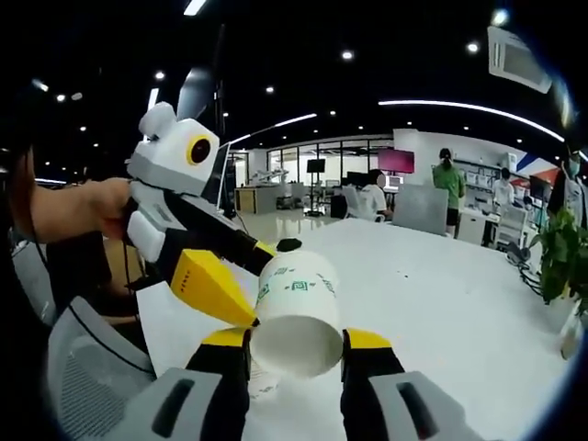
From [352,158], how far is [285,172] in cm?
204.9

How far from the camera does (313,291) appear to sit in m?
0.11

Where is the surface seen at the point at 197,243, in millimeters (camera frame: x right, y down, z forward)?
(-60, 5, 109)

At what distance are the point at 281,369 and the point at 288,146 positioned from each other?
19.926 ft

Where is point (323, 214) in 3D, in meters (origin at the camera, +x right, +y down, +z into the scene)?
(0.726, -0.531, 4.837)

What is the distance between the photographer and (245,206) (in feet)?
16.51

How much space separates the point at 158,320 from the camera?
312 millimetres

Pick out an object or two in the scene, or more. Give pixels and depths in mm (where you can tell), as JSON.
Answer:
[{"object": "cup", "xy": [296, 321], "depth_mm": 88}, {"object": "grey chair", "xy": [83, 358]}]

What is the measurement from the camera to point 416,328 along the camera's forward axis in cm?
29.1

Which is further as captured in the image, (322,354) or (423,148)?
(423,148)

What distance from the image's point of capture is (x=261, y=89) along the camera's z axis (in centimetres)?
296.9

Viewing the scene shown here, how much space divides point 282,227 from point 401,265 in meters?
3.31

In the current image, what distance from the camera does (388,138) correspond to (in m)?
4.63

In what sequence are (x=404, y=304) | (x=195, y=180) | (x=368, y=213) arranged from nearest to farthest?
(x=195, y=180) < (x=404, y=304) < (x=368, y=213)

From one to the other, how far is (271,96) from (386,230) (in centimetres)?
381.1

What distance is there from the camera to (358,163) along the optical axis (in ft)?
17.17

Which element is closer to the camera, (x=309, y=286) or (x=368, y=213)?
(x=309, y=286)

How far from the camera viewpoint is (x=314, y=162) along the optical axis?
4246 millimetres
